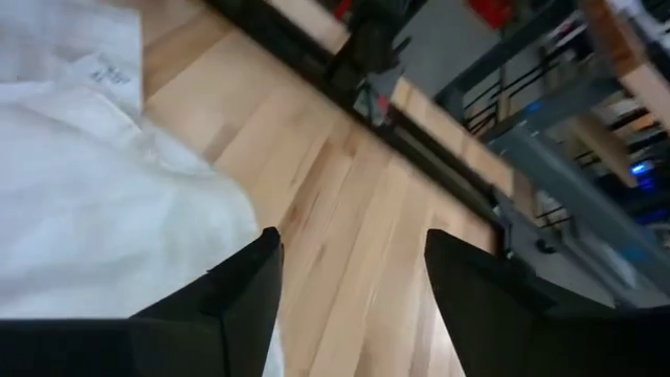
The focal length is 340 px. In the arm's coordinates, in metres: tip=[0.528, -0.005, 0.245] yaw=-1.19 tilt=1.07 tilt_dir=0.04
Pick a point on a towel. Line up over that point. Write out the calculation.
Towel: pixel (94, 209)
Spot straight below the gripper: (195, 352)
Error right in the picture ≈ -0.106 m
Error up in the picture ≈ 0.098 m
Picture right, in the arm's axes = (cos(yaw), sin(yaw)) = (cos(-1.19), sin(-1.19)) = (0.372, -0.928)
Picture up, in the arm's axes = (-sin(yaw), cos(yaw)) = (0.928, 0.372)
Move = error right · picture right + error up · picture up = -0.106 · (0.372, -0.928) + 0.098 · (0.928, 0.372) = (0.052, 0.135) m
New position = tip + move = (0.528, -0.005) + (0.052, 0.135) = (0.580, 0.130) m
Distance to move = √(0.052² + 0.135²) = 0.145 m
Lined up before moving (within 0.02 m)? 0.145 ≥ 0.02, so no
